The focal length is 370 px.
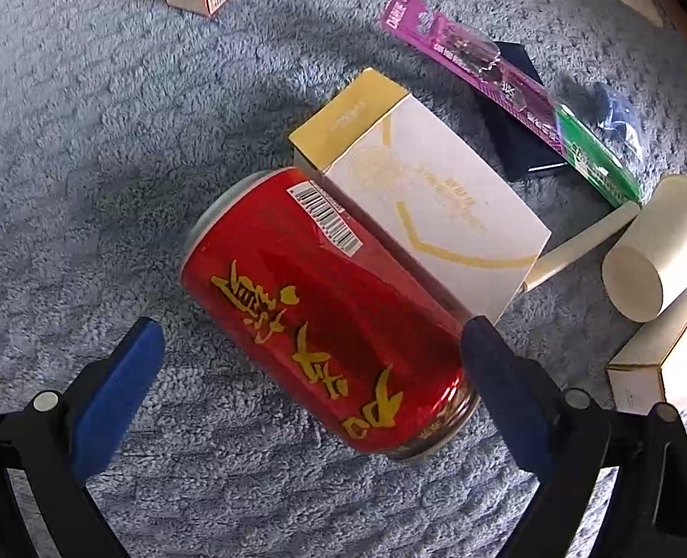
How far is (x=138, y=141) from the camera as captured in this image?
0.160m

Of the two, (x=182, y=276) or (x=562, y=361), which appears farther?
(x=562, y=361)

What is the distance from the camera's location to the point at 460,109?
0.185 m

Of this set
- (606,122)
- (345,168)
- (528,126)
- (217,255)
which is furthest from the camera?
(606,122)

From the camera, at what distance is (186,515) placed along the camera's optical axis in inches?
5.57

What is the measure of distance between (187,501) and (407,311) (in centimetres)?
14.0

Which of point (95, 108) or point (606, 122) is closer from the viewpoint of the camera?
point (95, 108)

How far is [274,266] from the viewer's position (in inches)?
4.02

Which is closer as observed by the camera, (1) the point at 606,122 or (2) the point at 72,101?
(2) the point at 72,101

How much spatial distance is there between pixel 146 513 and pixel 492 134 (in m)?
0.272

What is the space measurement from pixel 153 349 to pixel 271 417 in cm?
7.2

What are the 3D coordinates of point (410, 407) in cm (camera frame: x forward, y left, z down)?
(10.4, -2.0, 3.8)

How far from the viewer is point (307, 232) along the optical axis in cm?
10.5

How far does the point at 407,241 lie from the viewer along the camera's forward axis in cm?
13.8

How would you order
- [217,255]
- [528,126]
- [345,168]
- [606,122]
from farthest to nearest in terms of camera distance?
1. [606,122]
2. [528,126]
3. [345,168]
4. [217,255]

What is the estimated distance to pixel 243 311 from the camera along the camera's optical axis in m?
0.106

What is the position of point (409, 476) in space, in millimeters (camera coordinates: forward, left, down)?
(160, -33, 97)

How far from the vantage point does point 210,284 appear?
10.6 centimetres

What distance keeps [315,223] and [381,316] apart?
0.108ft

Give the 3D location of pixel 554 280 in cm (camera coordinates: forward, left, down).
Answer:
(18.1, -11.6, 0.4)

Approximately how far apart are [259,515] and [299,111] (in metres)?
0.202

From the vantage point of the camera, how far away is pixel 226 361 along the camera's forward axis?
155 millimetres

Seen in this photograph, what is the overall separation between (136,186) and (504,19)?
0.269 m
